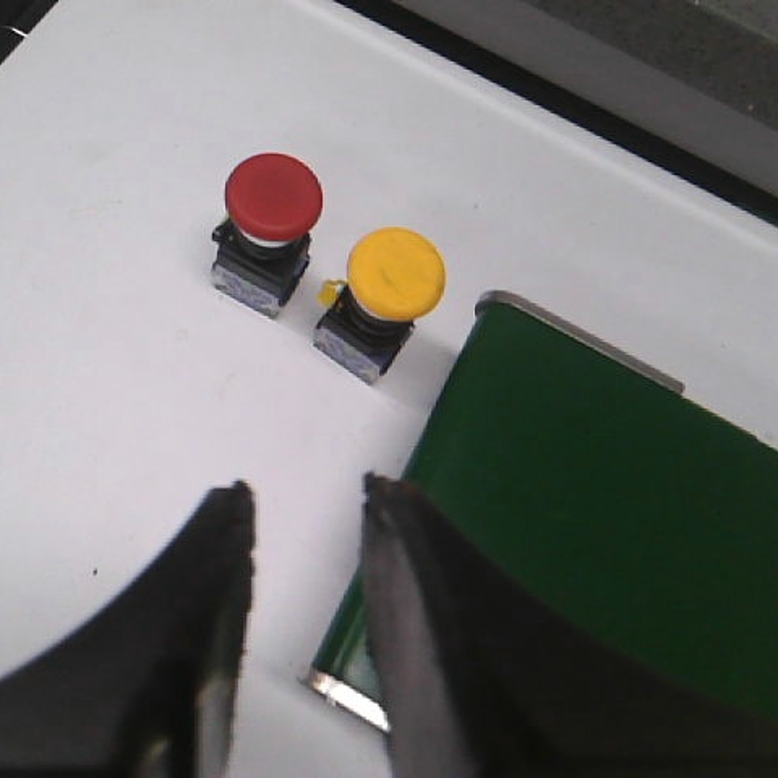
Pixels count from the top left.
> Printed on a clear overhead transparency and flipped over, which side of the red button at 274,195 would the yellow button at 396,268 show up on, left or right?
left
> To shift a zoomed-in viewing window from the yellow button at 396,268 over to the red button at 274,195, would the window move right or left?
left
